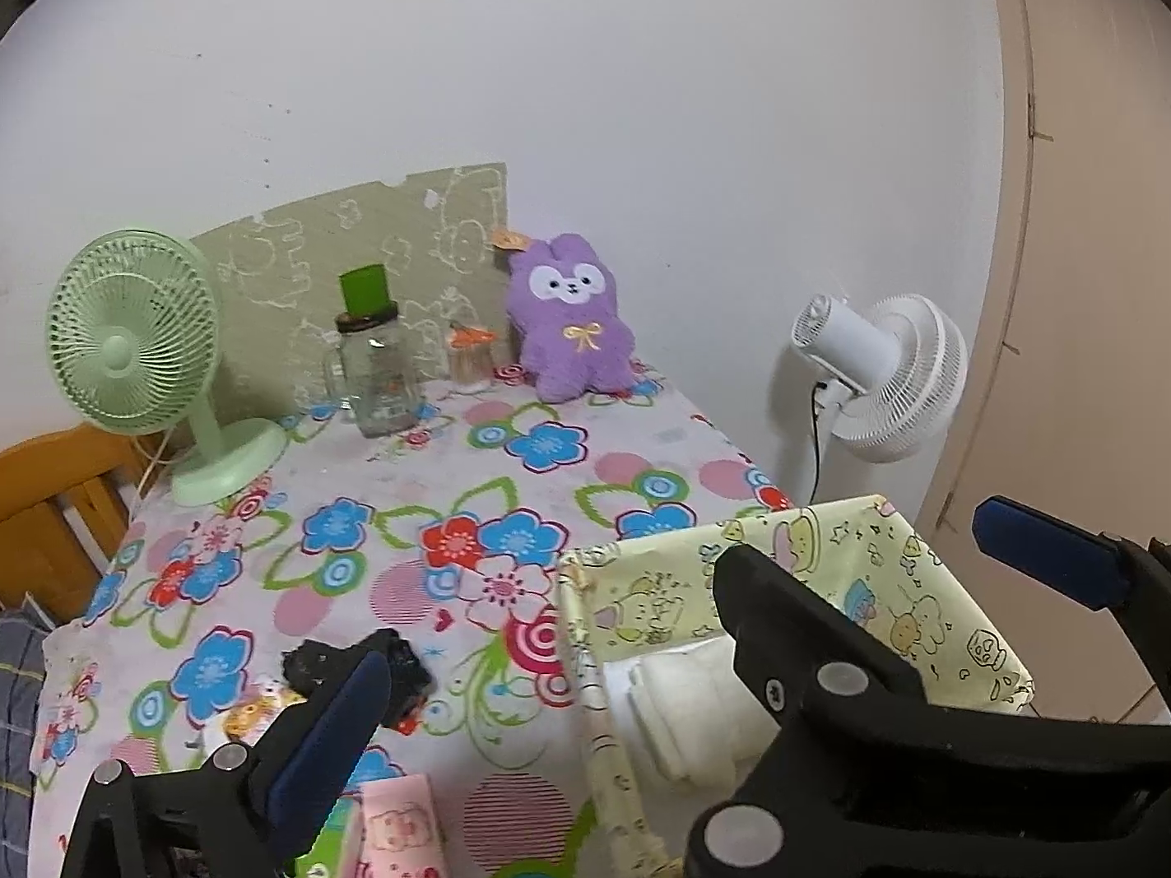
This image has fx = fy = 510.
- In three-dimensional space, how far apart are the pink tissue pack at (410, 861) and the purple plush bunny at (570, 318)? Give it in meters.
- Best guess: 0.532 m.
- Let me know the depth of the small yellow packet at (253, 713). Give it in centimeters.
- Around 22.5 cm.
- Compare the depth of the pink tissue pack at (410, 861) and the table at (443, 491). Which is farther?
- I'd go with the table.
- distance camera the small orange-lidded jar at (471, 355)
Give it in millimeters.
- Its depth is about 577 mm.
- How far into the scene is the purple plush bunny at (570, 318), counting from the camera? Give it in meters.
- I'd estimate 0.550 m.
